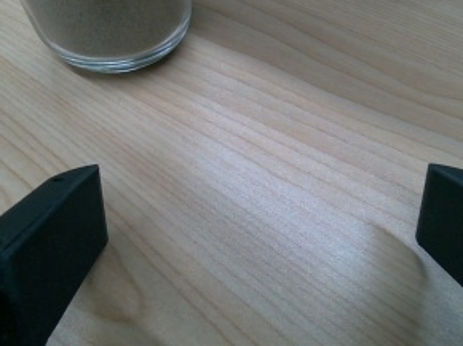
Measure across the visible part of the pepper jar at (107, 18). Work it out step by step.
Real size ≈ 7.3 cm
Endpoints: (29, 18), (190, 18)
Apparent size = 190 − 29 = 161 px
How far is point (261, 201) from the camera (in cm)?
13.4
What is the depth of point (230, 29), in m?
0.19
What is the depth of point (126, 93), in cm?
16.4
